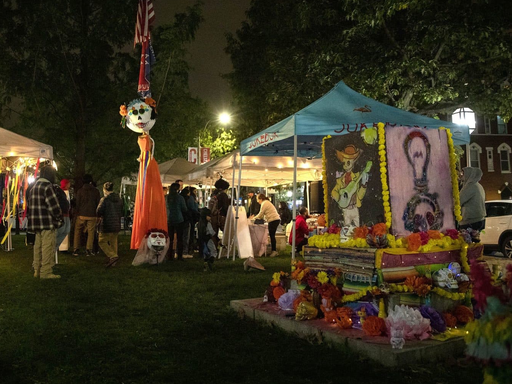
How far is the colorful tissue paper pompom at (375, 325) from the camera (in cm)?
499.6
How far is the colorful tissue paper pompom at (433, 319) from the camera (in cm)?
507.4
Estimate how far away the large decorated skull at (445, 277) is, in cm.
543.4
